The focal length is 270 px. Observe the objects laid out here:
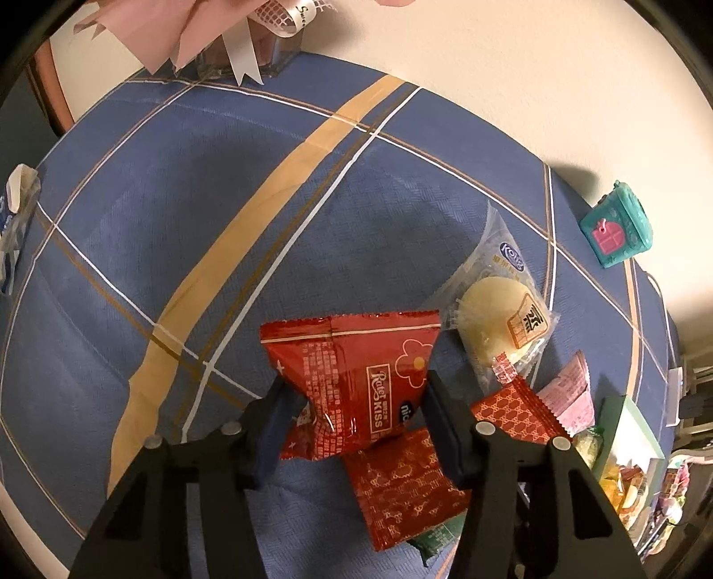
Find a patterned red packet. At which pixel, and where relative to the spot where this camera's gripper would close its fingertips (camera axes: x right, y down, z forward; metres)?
(401, 486), offset (0.022, 0.048, -0.026)

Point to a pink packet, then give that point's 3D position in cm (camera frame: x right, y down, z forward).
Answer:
(568,397), at (14.6, 6.2, 13.7)

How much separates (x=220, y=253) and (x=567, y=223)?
34.8 cm

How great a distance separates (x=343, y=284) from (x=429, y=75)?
1.008ft

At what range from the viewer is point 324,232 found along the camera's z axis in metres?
0.172

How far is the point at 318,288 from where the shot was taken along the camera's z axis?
0.160m

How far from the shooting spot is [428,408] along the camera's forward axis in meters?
0.096

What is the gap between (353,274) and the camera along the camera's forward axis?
0.548ft

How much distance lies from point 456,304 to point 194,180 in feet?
0.668

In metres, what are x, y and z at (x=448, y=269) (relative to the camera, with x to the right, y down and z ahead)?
(0.065, -0.025, 0.181)

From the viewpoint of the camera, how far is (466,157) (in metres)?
0.226

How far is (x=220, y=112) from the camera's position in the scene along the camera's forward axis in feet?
0.629

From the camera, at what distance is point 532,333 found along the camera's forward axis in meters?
0.128

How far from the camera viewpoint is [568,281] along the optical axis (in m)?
0.208

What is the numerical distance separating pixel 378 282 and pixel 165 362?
5.47 inches

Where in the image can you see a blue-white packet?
(14, 223)

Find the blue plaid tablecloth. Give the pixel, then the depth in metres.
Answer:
(178, 223), 0.154 metres

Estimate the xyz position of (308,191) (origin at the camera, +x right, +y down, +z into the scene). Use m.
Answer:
(-0.033, -0.080, 0.179)

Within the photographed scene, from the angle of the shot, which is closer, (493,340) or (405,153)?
(493,340)

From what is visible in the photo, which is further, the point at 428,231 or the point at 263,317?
the point at 428,231

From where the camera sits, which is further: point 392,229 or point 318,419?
point 392,229
